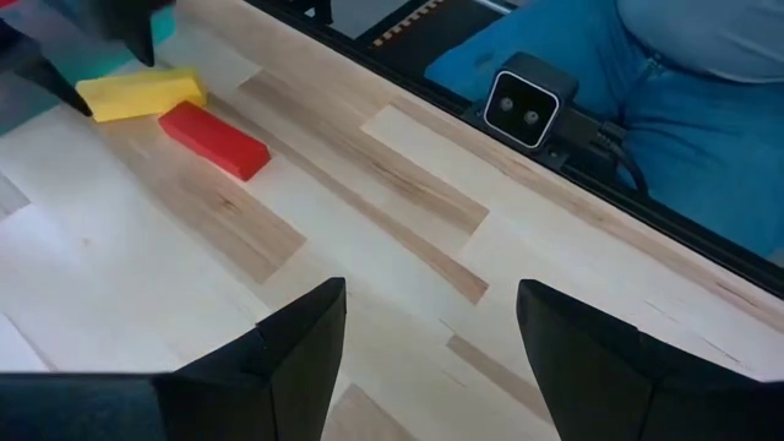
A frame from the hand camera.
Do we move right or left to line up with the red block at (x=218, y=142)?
Left
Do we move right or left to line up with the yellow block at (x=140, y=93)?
Left
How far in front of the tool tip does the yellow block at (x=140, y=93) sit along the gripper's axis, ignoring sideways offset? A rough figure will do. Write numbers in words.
Nineteen centimetres
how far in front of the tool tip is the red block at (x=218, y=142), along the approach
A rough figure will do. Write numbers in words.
Sixteen centimetres
